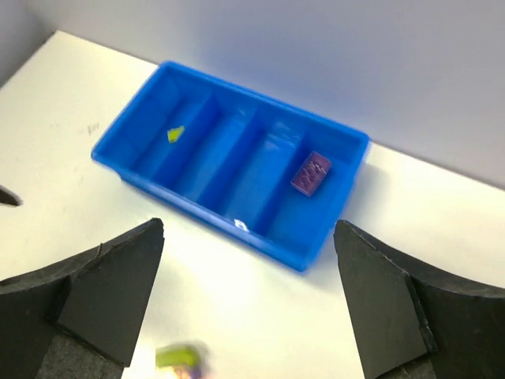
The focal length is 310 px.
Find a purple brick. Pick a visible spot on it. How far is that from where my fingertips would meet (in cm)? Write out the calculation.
Where the fingertips would meet: at (247, 226), depth: about 14.9 cm
Purple brick: at (311, 174), depth: about 45.6 cm
Ahead = object depth - fingertip depth = 45.6 - 14.9 = 30.7 cm
Right of the fingertips: about 8.2 cm
Down from the fingertips: about -3.9 cm
Distance = sqrt(ahead^2 + right^2 + down^2) = sqrt(30.7^2 + 8.2^2 + (-3.9)^2) = 32.0 cm
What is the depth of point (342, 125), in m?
0.422
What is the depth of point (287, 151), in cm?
50.4
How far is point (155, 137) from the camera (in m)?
0.538
